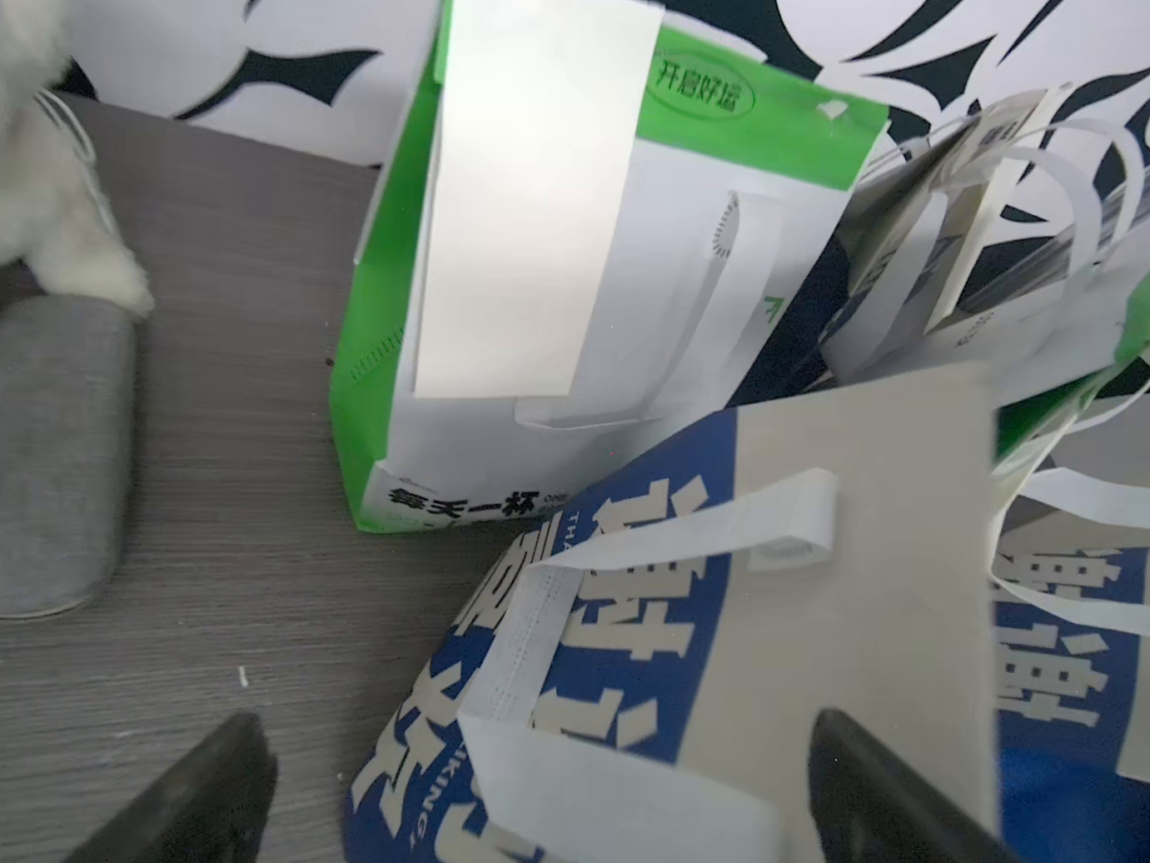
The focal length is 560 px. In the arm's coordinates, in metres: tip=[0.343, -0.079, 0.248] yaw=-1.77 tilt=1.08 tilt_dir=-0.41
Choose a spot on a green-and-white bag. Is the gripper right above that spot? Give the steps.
Green-and-white bag: pixel (691, 311)
Going straight down, the gripper lands at: (382, 786)
Gap right in the picture ~ 0.091 m
Gap up in the picture ~ 0.160 m
Picture right, in the arm's axes = (cos(yaw), sin(yaw)) = (cos(-1.77), sin(-1.77)) = (-0.198, -0.980)
Picture up, in the arm's axes = (-sin(yaw), cos(yaw)) = (0.980, -0.198)
Move = gap right * picture right + gap up * picture up = 0.091 * (-0.198, -0.980) + 0.160 * (0.980, -0.198) = (0.139, -0.121) m
Goal = tip + move = (0.343, -0.079) + (0.139, -0.121) = (0.482, -0.200) m
Distance to move = sqrt(0.139**2 + (-0.121)**2) = 0.184 m
Lined up (within 0.02 m)? 0.184 >= 0.02, so no
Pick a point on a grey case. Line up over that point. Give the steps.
Grey case: pixel (41, 461)
Going straight down, the gripper lands at: (382, 786)
Gap right in the picture ~ -0.163 m
Gap up in the picture ~ 0.116 m
Picture right, in the arm's axes = (cos(yaw), sin(yaw)) = (cos(-1.77), sin(-1.77)) = (-0.198, -0.980)
Picture up, in the arm's axes = (-sin(yaw), cos(yaw)) = (0.980, -0.198)
Move = gap right * picture right + gap up * picture up = -0.163 * (-0.198, -0.980) + 0.116 * (0.980, -0.198) = (0.146, 0.137) m
Goal = tip + move = (0.343, -0.079) + (0.146, 0.137) = (0.489, 0.058) m
Distance to move = sqrt(0.146**2 + 0.137**2) = 0.200 m
Lined up before moving (within 0.02 m)? 0.200 >= 0.02, so no
